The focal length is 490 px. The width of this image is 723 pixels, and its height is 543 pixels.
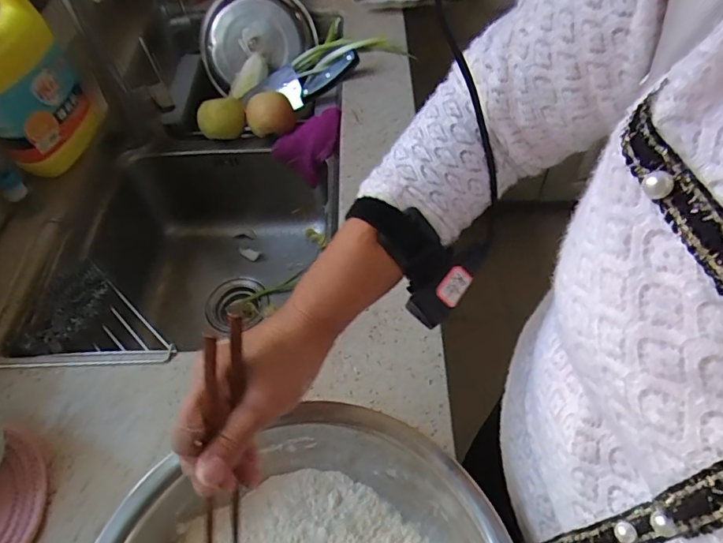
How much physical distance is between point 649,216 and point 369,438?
11.41 inches

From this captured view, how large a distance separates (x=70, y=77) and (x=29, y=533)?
0.655 metres

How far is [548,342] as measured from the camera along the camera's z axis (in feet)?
1.059

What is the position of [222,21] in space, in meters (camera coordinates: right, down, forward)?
(-0.293, -0.527, 1.037)

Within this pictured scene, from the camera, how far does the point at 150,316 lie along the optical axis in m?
0.935

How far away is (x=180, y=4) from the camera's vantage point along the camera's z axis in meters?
1.098

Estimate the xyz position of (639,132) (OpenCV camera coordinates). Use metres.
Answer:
(0.100, -0.050, 0.177)

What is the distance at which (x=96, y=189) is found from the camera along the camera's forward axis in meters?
0.826

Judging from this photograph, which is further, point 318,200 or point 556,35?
point 318,200

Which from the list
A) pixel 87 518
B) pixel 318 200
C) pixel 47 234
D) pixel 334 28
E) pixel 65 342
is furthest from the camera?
pixel 334 28

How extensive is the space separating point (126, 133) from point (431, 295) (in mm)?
737

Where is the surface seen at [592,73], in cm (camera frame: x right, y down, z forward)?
(12.0, -10.3, 25.5)

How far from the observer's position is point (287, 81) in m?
0.959

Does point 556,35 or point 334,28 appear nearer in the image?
point 556,35

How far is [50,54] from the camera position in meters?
0.724

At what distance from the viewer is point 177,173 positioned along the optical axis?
88.9cm

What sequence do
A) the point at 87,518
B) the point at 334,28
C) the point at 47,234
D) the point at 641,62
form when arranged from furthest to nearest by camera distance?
the point at 334,28, the point at 47,234, the point at 87,518, the point at 641,62

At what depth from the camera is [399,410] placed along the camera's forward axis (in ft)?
1.685

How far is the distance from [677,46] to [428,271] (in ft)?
0.680

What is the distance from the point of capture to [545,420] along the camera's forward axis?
0.299 metres

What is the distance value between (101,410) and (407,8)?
36.18 inches

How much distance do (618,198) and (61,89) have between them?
830 millimetres

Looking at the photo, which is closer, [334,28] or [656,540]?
[656,540]
